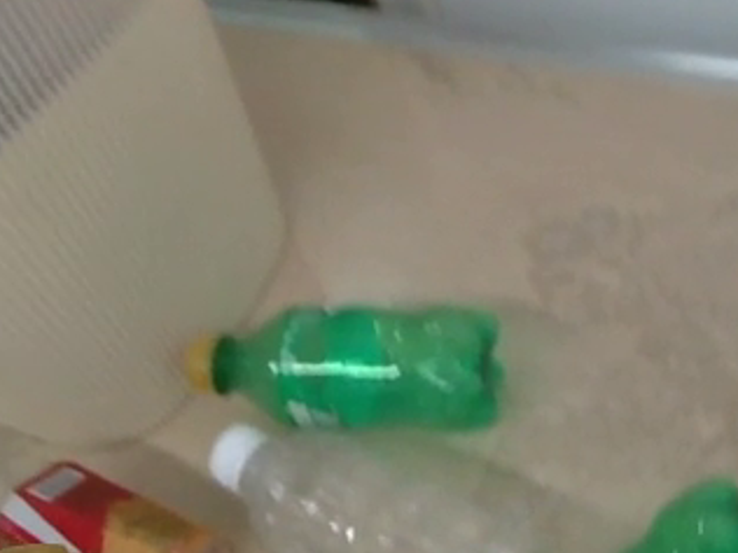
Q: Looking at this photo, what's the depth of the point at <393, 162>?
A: It's roughly 601 mm from the lens.
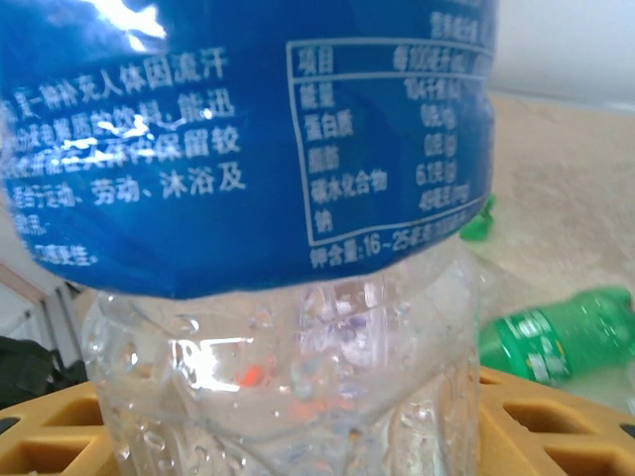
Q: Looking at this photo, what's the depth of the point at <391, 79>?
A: It's roughly 54 mm from the lens.
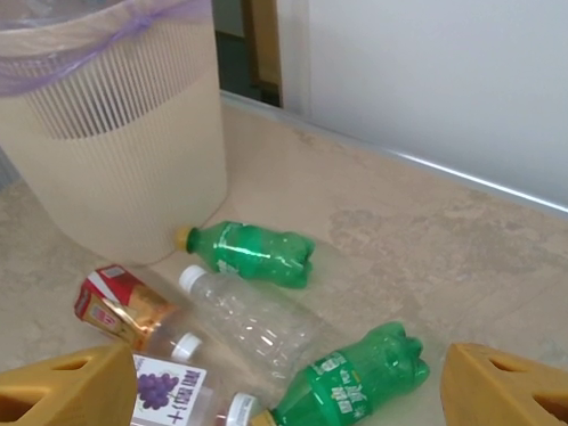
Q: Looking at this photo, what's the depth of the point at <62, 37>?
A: It's roughly 333 mm from the lens.
